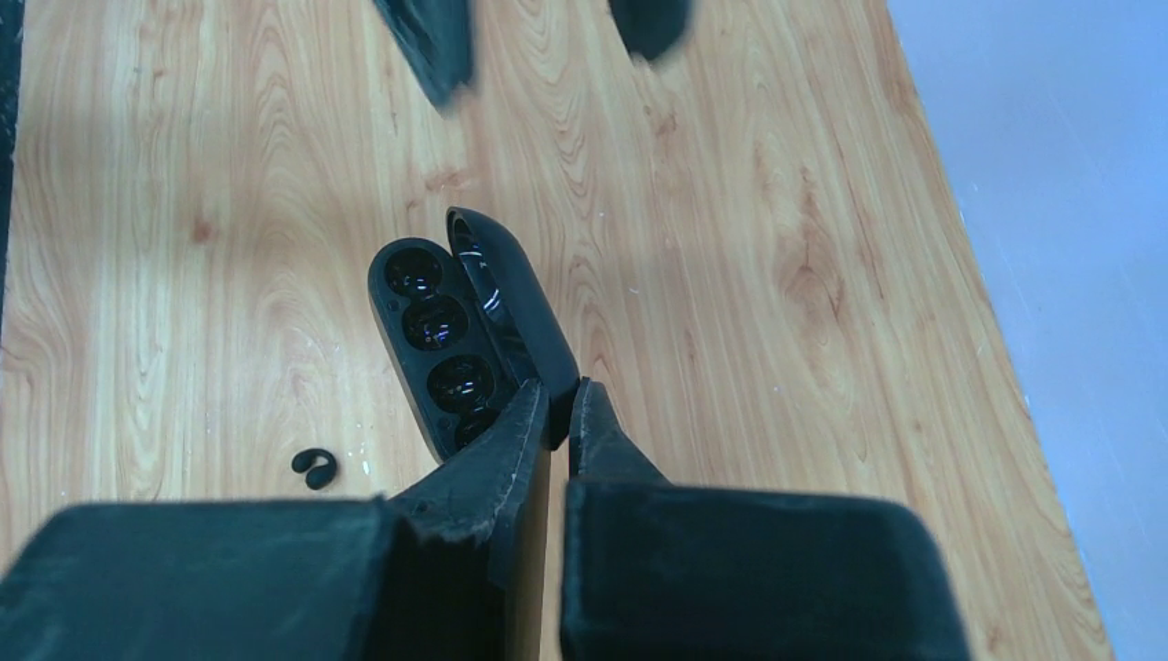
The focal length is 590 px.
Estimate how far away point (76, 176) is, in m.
0.401
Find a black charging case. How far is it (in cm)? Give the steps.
Pixel: (473, 336)
Opposite edges: (398, 375), (550, 307)
Size in pixels = √((550 - 398)² + (375 - 307)²) = 167 px
True size ≈ 4.1 cm
Distance = focal length × true size / size in pixels = 590 × 4.1 / 167 = 14.5 cm
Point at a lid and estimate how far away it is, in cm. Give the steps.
Pixel: (484, 247)
Opposite edges: (492, 333), (550, 305)
Size in pixels = √((550 - 492)² + (333 - 305)²) = 64 px
True size ≈ 1.6 cm
Distance = focal length × true size / size in pixels = 590 × 1.6 / 64 = 14.8 cm
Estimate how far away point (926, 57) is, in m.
0.514
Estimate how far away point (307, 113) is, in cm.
43.8
